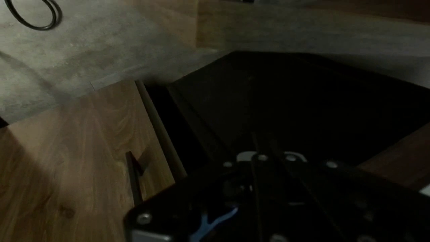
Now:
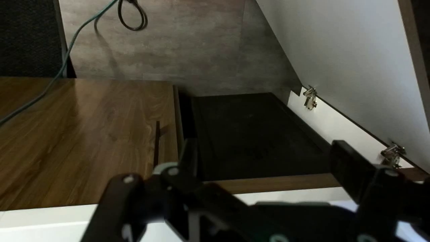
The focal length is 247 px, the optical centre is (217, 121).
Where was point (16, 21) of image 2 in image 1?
out of view
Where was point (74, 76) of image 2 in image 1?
[5, 123]
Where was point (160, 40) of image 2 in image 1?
[91, 28]
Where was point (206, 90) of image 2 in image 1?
[181, 70]
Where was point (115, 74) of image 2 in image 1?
[56, 98]
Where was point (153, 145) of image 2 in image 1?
[132, 200]
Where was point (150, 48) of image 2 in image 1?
[83, 45]
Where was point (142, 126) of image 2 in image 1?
[110, 167]
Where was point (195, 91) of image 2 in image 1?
[168, 76]
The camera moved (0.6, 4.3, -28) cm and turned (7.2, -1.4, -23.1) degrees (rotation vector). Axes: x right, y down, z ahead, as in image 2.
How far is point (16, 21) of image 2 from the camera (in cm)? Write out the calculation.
In image 1: out of view, so can't triangulate
Depth by eye ≈ 95.4 cm
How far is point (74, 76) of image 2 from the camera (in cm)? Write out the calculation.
In image 1: (5, 123)
Lens distortion: small
With the camera's turn undone = (5, 123) rotated by (-7.2, 1.4, 23.1) degrees = (27, 73)
Disparity in x = 27 - 74 = -47 px
Pixels from centre = 27 - 217 = -190 px
Depth = (focal length * move right - pixels from centre * move ahead) / disparity = (247 * 0.6 - (-190) * (-28)) / (-47) = (148.2 - 5320) / (-47) = -5171.8 / (-47) = 110.0 cm
